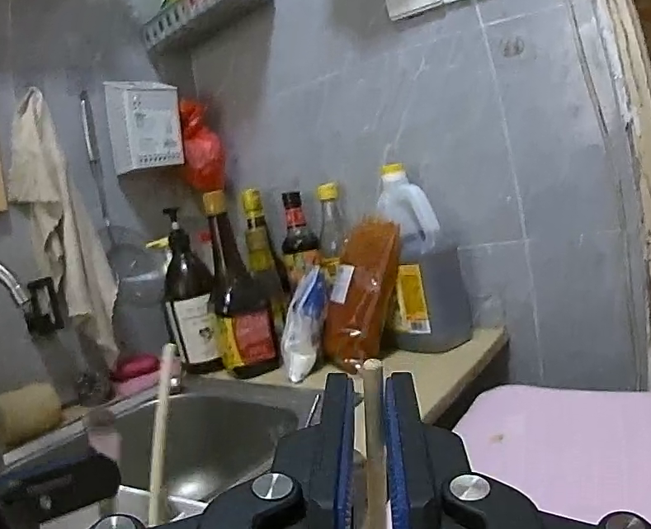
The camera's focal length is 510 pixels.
Q: Check which of point (540,469) and point (346,197) is farther from the camera.
A: point (346,197)
Q: Quick one: point (125,63) nearer the lens than point (619,160)?
A: nope
Q: Along the viewing direction, how far away is point (38,16)? Measure in inches. A rough figure will do.
A: about 27 inches
Q: Measure how far point (540,469) and point (38,16) are from each other. Measure in inches. A rough figure will do.
A: about 37 inches
Q: Find the distance between point (18,486) and the camera. Measure in inches. A rough figure will do.
A: about 6 inches
Q: Let me know the depth of point (297,322). Measure in inches. A rough figure will do.
A: about 27 inches
